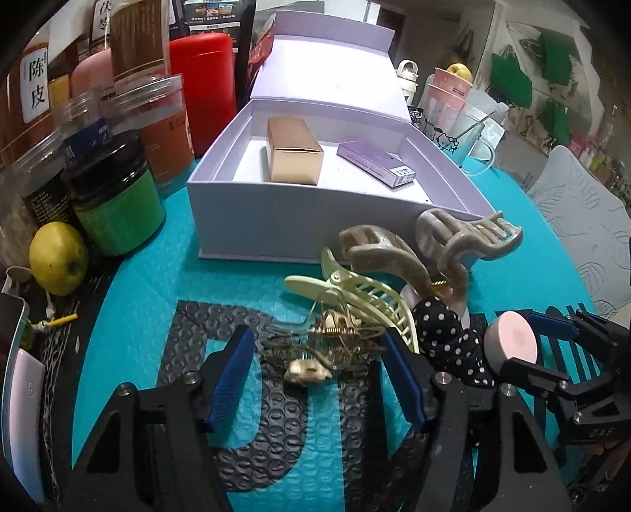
| distance camera to the red canister at (x=205, y=87) | 0.185m |
| the green-labelled jar at (x=118, y=201) z distance from camera | 0.116m |
| the purple carton at (x=375, y=164) depth | 0.243m |
| farther from camera (the gold carton at (x=294, y=156) vs the tangled gold metal hair clip at (x=320, y=351)) | The gold carton |
| d(the polka-dot scrunchie at (x=446, y=335), the tangled gold metal hair clip at (x=320, y=351)) | 0.067m |
| deeper object, the spot at (x=182, y=117) vs the polka-dot scrunchie at (x=446, y=335) | The spot at (x=182, y=117) |
| closest to lens, the spot at (x=118, y=240) or the spot at (x=263, y=89) | The spot at (x=118, y=240) |
| farther from camera (the spot at (x=191, y=221) vs the open lavender box at (x=276, y=221)) | The spot at (x=191, y=221) |
